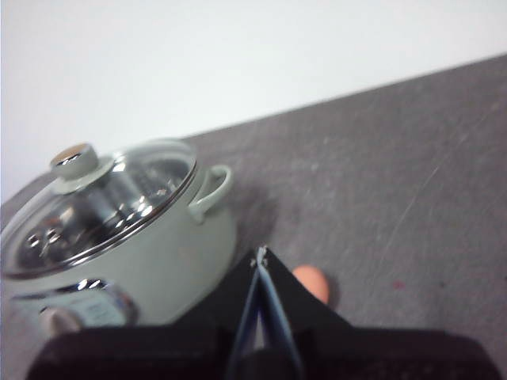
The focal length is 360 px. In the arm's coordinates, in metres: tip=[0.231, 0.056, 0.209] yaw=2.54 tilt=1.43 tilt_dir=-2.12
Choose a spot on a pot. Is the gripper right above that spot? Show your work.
Pot: at (127, 238)
Spot straight below the gripper: below the picture
Gap right in the picture ≈ -0.140 m
Gap up in the picture ≈ 0.143 m
Picture right, in the arm's axes = (cos(yaw), sin(yaw)) = (cos(2.54), sin(2.54)) = (-0.824, 0.566)
Picture up, in the arm's axes = (-sin(yaw), cos(yaw)) = (-0.566, -0.824)
Move = gap right × picture right + gap up × picture up = -0.140 × (-0.824, 0.566) + 0.143 × (-0.566, -0.824) = (0.034, -0.197) m
New position = tip + move = (0.231, 0.056) + (0.034, -0.197) = (0.265, -0.141) m
Length of the move = √(0.034² + (-0.197)²) = 0.200 m
Lined up (within 0.02 m)? 0.200 ≥ 0.02, so no
